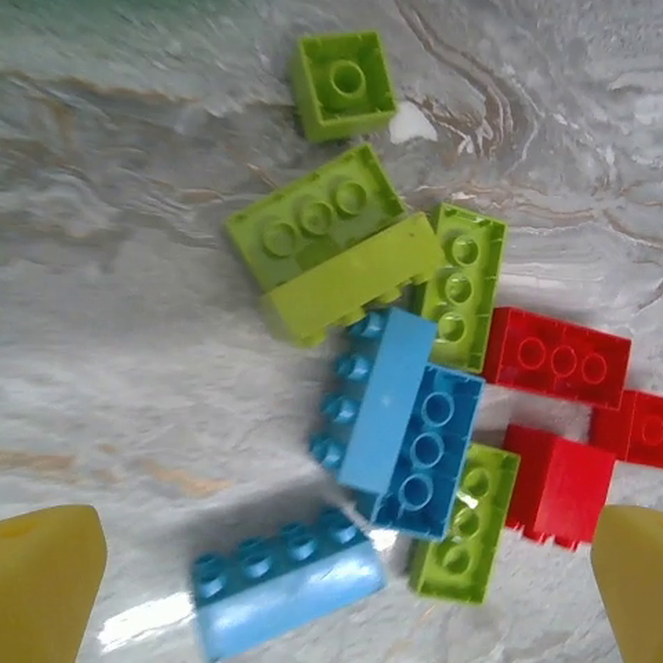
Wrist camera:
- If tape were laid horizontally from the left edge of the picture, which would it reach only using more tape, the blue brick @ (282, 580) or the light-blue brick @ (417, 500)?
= the light-blue brick
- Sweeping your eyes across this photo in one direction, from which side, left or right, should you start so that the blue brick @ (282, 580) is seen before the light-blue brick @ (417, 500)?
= left
